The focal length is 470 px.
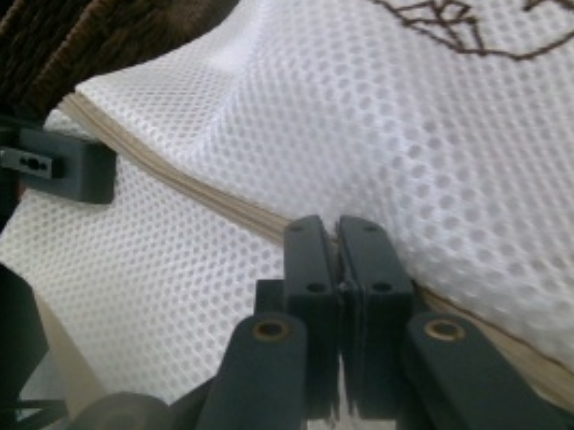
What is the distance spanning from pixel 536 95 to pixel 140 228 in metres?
0.129

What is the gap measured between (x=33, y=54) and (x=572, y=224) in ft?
1.601

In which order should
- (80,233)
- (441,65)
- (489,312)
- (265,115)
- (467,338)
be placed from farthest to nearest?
(80,233) > (265,115) > (441,65) > (489,312) > (467,338)

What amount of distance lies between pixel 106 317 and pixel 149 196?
0.150ft

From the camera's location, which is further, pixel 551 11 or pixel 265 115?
pixel 265 115

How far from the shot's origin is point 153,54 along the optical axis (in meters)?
0.291

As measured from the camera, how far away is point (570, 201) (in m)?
0.091

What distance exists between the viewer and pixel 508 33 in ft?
0.360

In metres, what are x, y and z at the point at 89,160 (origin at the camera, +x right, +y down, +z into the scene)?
(-0.072, -0.020, 0.172)

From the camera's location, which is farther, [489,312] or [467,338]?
[489,312]

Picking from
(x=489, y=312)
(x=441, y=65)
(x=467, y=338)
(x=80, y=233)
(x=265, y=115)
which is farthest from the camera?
(x=80, y=233)

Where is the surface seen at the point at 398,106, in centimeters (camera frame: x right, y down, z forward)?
(2.8, -2.7, 11.7)

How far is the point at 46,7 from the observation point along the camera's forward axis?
17.16 inches

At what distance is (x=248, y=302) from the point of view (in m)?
0.128

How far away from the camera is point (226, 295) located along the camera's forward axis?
0.134 meters

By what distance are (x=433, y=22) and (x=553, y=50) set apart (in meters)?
0.044

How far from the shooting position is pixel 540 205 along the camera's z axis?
9.2 cm

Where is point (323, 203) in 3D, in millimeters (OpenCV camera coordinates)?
(9, -3, 119)

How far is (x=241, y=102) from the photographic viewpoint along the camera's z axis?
0.499 feet

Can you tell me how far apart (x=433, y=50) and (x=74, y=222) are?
0.144m

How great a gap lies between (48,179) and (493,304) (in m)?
0.161

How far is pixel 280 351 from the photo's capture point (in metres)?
0.063

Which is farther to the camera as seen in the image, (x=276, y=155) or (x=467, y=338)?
(x=276, y=155)
